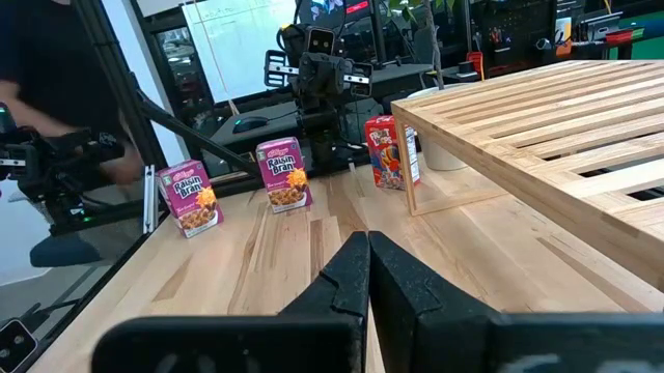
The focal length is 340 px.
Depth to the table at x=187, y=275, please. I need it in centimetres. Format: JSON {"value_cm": 48.6}
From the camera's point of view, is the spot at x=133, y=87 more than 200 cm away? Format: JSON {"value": false}
